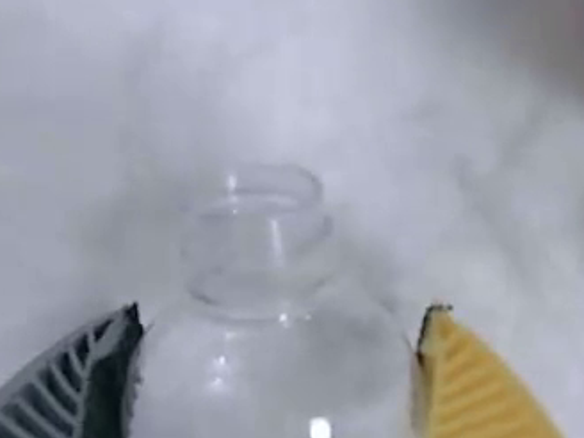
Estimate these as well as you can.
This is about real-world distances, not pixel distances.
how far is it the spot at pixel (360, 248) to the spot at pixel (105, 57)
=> about 48 millimetres
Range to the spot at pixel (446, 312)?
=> about 128 millimetres
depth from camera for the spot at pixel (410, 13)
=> about 112 millimetres
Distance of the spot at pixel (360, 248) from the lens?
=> about 125 millimetres
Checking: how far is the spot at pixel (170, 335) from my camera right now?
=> about 122 millimetres
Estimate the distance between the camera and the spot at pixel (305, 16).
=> about 111 millimetres
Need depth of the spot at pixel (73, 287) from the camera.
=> about 125 millimetres
